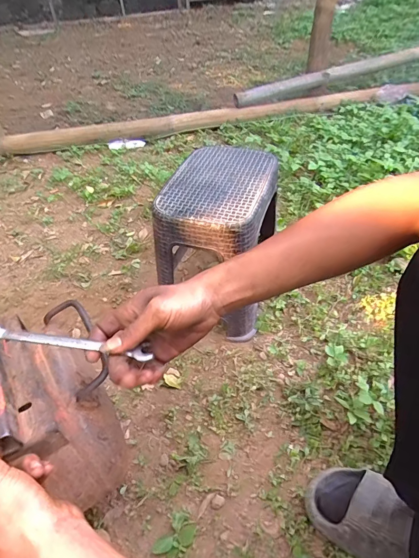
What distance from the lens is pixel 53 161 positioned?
51.16 inches

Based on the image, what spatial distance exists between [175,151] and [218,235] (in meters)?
0.89

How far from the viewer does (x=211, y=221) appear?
1.916ft

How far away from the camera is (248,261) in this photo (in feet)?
1.18

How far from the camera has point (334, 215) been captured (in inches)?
13.71

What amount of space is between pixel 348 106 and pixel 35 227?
1.20 meters

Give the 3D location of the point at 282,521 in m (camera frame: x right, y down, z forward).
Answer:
(0.111, 0.366, 0.523)

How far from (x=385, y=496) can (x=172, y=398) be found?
37.4cm

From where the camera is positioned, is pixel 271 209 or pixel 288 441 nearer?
pixel 288 441

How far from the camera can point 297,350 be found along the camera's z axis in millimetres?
724

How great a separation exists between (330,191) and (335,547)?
83.4 centimetres

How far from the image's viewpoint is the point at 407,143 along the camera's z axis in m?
1.01

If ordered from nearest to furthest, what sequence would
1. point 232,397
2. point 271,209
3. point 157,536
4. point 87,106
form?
point 157,536, point 232,397, point 271,209, point 87,106

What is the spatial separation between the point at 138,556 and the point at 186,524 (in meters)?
0.08

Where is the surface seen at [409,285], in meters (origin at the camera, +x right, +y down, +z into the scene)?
(0.195, 0.006, 0.338)

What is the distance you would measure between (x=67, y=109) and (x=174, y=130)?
0.56 m

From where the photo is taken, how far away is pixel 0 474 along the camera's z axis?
0.26 meters

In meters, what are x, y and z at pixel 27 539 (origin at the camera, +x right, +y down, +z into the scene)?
(-0.124, 0.178, 0.237)

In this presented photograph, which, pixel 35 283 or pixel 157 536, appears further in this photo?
pixel 35 283

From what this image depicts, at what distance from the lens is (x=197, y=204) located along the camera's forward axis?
0.62m

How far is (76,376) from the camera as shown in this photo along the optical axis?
39.8cm

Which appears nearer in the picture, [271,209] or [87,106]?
[271,209]

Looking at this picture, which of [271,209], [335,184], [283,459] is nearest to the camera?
[283,459]
